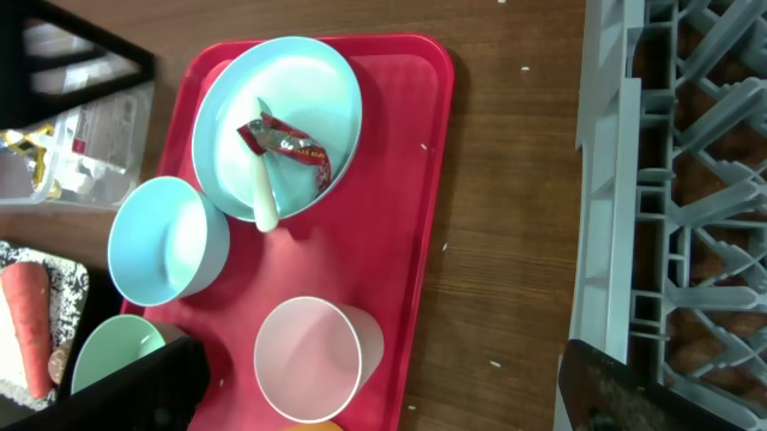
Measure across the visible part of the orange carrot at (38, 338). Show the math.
Physical size ≈ 14.2 cm
Edge pixels: (19, 262), (51, 386)
Size in pixels = √((51 − 19)² + (386 − 262)²) = 128 px
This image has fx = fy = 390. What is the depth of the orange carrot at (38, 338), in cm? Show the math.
Distance from the camera = focal length × physical size ÷ size in pixels = 390 × 14.2 ÷ 128 = 43.3 cm
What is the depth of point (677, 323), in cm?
25.3
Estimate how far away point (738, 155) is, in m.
0.259
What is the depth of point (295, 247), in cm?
35.6
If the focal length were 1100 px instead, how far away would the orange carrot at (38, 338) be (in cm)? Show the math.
Distance from the camera = focal length × physical size ÷ size in pixels = 1100 × 14.2 ÷ 128 = 122.0 cm
